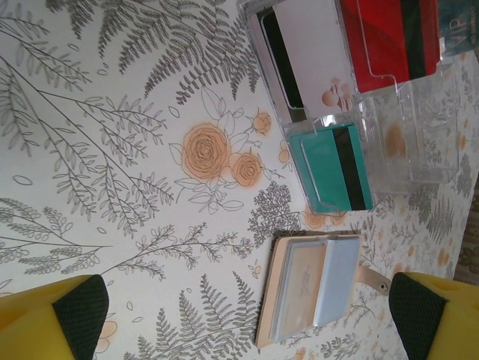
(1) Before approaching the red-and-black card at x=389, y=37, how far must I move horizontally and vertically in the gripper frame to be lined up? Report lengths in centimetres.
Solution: Right by 10.4 cm / up by 7.3 cm
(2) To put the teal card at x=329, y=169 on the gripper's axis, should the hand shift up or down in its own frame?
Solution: Down
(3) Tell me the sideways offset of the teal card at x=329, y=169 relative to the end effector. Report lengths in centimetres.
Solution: Right by 7.4 cm
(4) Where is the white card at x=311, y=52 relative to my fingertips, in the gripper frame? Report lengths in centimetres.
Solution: Right by 4.7 cm / up by 6.3 cm / forward by 15.5 cm
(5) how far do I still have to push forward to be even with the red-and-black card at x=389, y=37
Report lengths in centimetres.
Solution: About 16.2 cm
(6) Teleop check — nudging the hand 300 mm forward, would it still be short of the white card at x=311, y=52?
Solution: No
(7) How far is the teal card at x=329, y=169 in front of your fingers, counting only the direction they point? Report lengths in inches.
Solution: About 6.5 in
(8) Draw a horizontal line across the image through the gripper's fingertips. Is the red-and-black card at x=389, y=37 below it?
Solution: No
